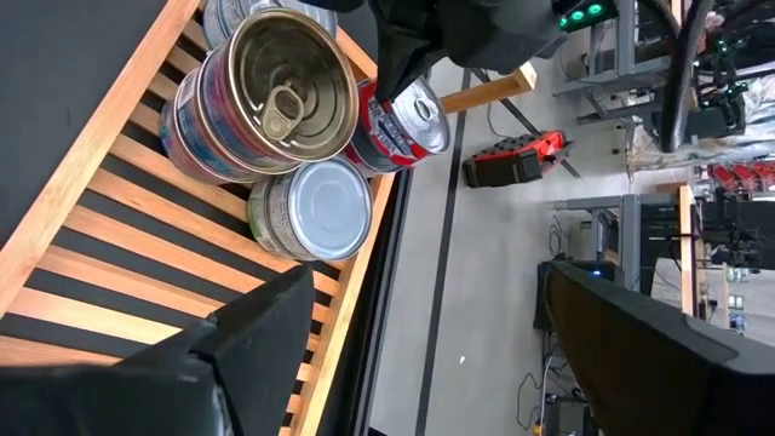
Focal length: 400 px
[request] In this shot, which object is farther from the gripper's fingertips, the golden pull-tab lid or the red-labelled tin located at (406,121)?
[reply] red-labelled tin
[request] Going sideways, which direction moves the gripper toward the plain-lidded tin located at (325,210): right or left?
[reply] left
[request] Does the plain-lidded tin located at (325,210) need to move down or up in the image so that it reaches the red-labelled tin located at (406,121)?
[reply] up
[request] Assess: does a 50 cm forward motion of the gripper leave the fingertips short of the plain-lidded tin located at (325,210)?
[reply] No
